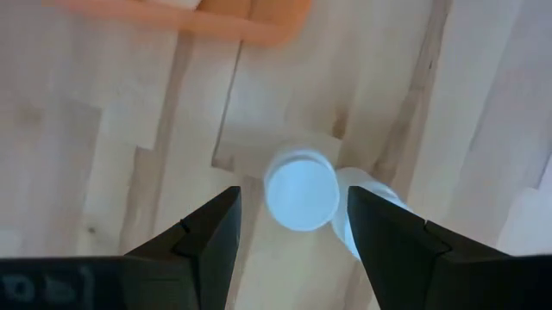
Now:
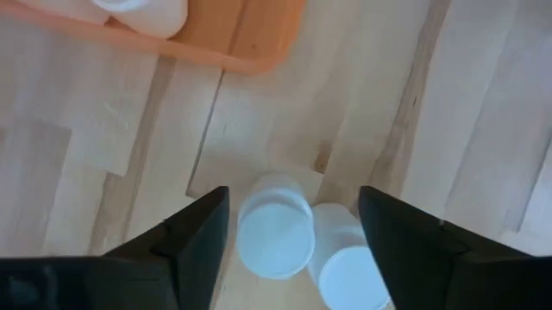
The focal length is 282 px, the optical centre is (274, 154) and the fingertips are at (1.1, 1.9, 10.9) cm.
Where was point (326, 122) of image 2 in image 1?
[340, 91]
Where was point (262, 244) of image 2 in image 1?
[289, 199]
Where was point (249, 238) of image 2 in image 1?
[277, 196]
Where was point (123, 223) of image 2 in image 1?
[154, 194]
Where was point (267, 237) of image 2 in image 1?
[294, 192]
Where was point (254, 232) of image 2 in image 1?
[280, 190]
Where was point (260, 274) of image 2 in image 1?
[289, 226]
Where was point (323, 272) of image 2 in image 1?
[346, 229]
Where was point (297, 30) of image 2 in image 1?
out of view
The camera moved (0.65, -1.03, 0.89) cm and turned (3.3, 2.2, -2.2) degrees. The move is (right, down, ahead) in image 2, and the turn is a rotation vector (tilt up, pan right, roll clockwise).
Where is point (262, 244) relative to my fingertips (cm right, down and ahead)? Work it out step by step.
In image 1: (289, 199)
Lens distortion: small
Corrected for the turn = (289, 199) rotated by (-3.3, -2.2, 2.2) degrees = (276, 216)
Shift in y = 216 - 244 = -28 px
Pixels from centre = 216 - 154 = 62 px
Depth = (focal length * move down - pixels from centre * move ahead) / shift = (282 * (-1.03) - 62 * 0.89) / (-28) = (-290.46 - 55.18) / (-28) = -345.64 / (-28) = 12.3 cm
Right of the camera = (x - centre x) * depth / focal length = (262 - 274) * 12.3 / 282 = -0.5 cm
Down from the camera = (y - centre y) * depth / focal length = (244 - 154) * 12.3 / 282 = 3.9 cm
Offset = (right, down, depth) - fingertips = (-0.5, 3.9, 12.3) - (1.1, 1.9, 10.9) = (-1.6, 2.0, 1.4) cm
Between the fingers? no
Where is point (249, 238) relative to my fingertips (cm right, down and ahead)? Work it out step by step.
In image 1: (277, 196)
Lens distortion: small
Corrected for the turn = (277, 196) rotated by (-3.3, -2.2, 2.2) degrees = (264, 213)
Shift in y = 213 - 238 = -25 px
Pixels from centre = 213 - 154 = 59 px
Depth = (focal length * move down - pixels from centre * move ahead) / shift = (282 * (-1.03) - 59 * 0.89) / (-25) = (-290.46 - 52.51) / (-25) = -342.97 / (-25) = 13.7 cm
Right of the camera = (x - centre x) * depth / focal length = (249 - 274) * 13.7 / 282 = -1.2 cm
Down from the camera = (y - centre y) * depth / focal length = (238 - 154) * 13.7 / 282 = 4.1 cm
Offset = (right, down, depth) - fingertips = (-1.2, 4.1, 13.7) - (1.1, 1.9, 10.9) = (-2.3, 2.2, 2.8) cm
Between the fingers? no
